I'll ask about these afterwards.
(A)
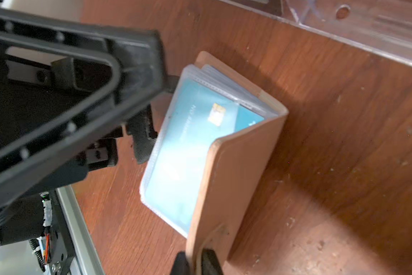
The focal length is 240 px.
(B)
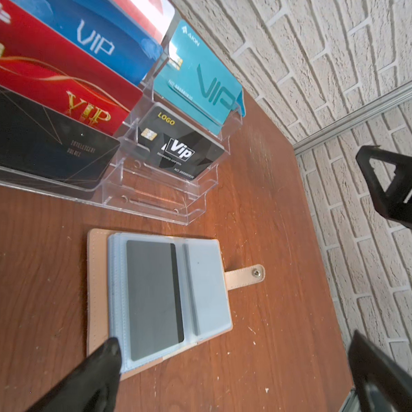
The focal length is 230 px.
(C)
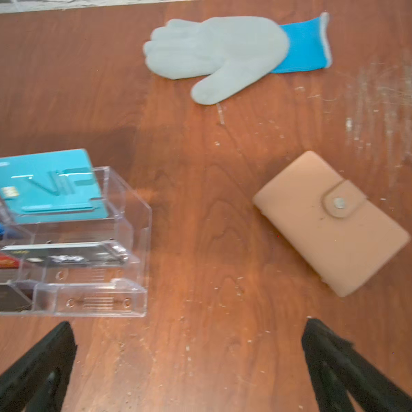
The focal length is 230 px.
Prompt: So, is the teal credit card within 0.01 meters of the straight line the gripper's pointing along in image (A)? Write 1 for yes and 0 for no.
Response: 0

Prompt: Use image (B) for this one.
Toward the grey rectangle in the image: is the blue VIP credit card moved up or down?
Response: down

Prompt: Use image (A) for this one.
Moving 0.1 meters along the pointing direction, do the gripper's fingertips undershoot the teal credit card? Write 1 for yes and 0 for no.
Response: 0

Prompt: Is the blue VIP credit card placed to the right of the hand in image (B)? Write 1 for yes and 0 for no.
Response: 0

